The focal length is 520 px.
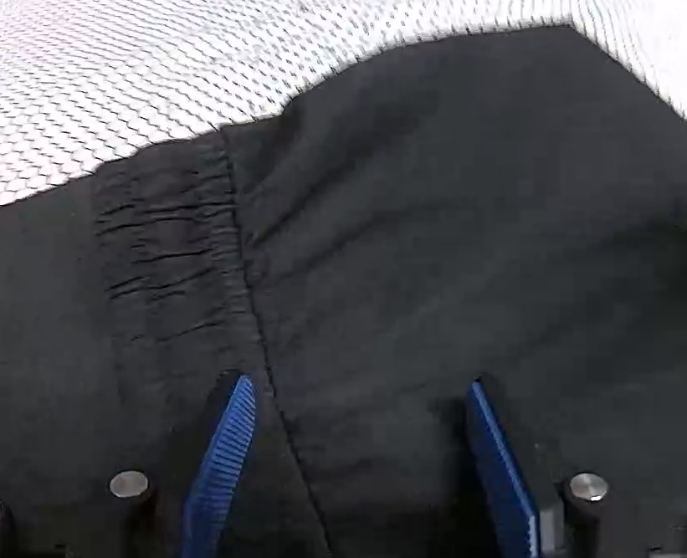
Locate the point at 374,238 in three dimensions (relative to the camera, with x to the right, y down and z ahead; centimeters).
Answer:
(1.0, -1.4, 17.6)

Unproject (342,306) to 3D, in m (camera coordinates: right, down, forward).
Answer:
(0.000, 0.009, 0.163)

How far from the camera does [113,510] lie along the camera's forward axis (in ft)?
0.248

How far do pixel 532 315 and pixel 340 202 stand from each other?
0.077 meters

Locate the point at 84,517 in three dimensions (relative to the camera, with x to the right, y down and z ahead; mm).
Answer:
(-44, 40, 73)

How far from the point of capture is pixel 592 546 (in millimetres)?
66

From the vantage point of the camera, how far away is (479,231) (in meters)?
0.181

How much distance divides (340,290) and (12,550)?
122 millimetres

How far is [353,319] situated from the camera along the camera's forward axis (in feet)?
0.527

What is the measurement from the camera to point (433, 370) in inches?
5.99

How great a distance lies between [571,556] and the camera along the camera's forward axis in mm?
67

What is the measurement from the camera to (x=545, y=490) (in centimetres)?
8.0

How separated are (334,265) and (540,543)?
0.115m

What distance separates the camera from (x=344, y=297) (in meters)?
0.164

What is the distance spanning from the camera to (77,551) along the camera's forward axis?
0.214 feet
